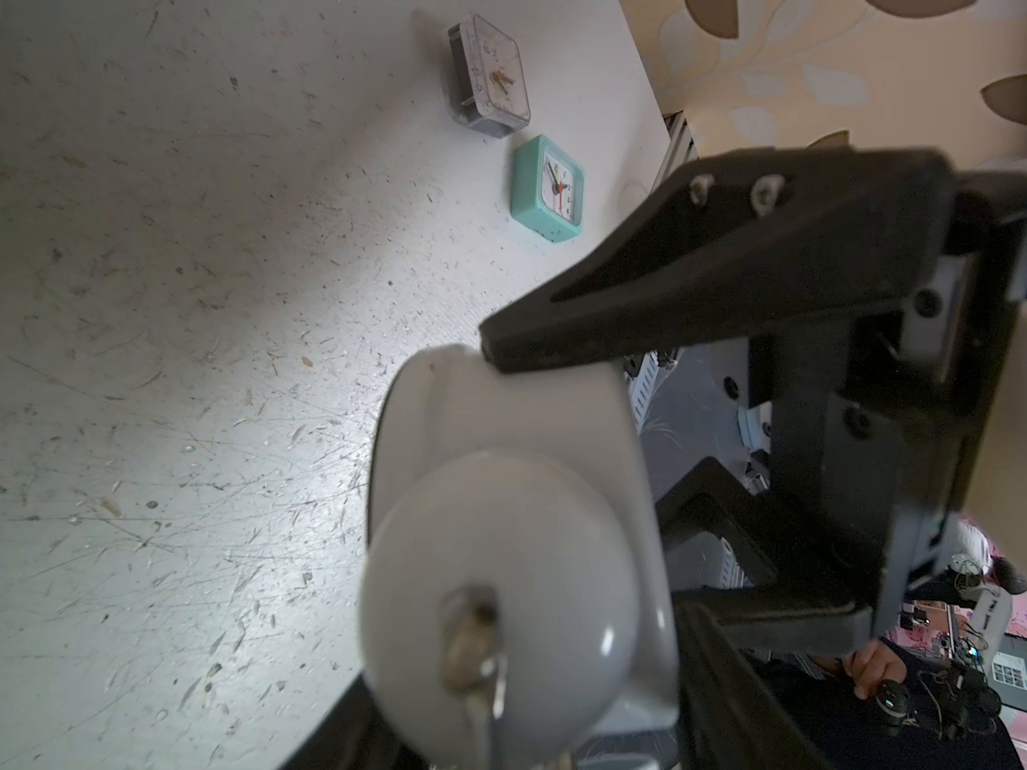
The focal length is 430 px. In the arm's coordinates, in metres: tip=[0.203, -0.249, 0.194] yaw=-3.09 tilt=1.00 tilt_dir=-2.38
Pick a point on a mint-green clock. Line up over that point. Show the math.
Mint-green clock: at (547, 188)
Where the gripper would land: (276, 523)
Gap right in the image: about 0.167 m
Gap up in the image: about 0.225 m
Image right, in the arm's axes = (cos(yaw), sin(yaw)) = (cos(-3.09), sin(-3.09)) = (-0.999, -0.052)
Image up, in the arm's axes = (-sin(yaw), cos(yaw)) = (0.052, -0.999)
Move = gap right * image right + gap up * image up = 0.167 * (-0.999, -0.052) + 0.225 * (0.052, -0.999) = (-0.155, -0.233) m
New position = tip + move = (0.203, -0.249) + (-0.155, -0.233) = (0.048, -0.482) m
Distance to move = sqrt((-0.155)^2 + (-0.233)^2) = 0.280 m
Already lined up (within 0.02 m)? 0.280 >= 0.02, so no
